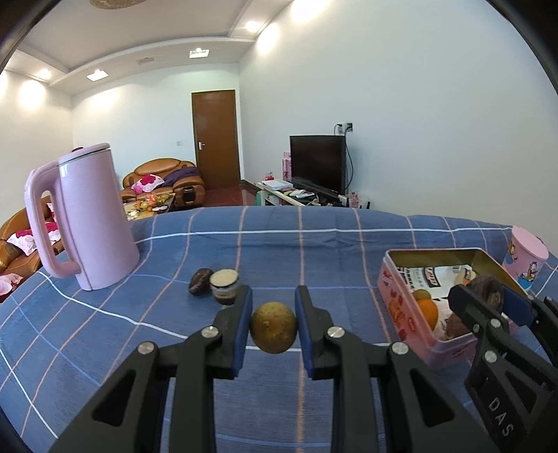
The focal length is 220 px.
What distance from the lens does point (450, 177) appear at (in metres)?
0.80

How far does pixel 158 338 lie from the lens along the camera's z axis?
0.597 ft

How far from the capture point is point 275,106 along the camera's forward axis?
2404mm

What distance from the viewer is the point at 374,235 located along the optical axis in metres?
0.29

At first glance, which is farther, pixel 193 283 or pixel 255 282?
pixel 255 282

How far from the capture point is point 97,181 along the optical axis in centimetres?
22.3

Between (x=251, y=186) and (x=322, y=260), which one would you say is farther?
(x=251, y=186)

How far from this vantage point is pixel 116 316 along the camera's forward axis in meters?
0.20

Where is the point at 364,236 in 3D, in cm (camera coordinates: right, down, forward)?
(13.4, -0.2, 29.3)

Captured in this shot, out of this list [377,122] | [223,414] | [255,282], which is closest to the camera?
[223,414]

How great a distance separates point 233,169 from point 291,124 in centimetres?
224.5

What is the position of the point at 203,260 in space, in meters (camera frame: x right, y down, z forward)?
(-0.105, 0.033, 0.308)

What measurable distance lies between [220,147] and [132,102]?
6.979 feet

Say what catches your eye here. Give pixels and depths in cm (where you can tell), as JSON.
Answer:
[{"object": "dark wrinkled brown fruit", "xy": [200, 281], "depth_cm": 24.0}, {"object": "pale lid", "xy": [224, 277], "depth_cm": 23.9}, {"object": "open pink rectangular tin box", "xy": [419, 314], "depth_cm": 14.3}, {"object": "small round yellow-green fruit", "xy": [274, 328], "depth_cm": 9.5}, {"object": "blue checked tablecloth", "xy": [148, 306], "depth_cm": 22.4}, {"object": "dark round fruit", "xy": [487, 291]}]

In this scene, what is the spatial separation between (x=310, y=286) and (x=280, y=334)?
6.75 inches

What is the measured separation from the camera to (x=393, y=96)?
96.5cm

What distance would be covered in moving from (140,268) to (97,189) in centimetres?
14.9

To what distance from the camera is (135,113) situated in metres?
2.92
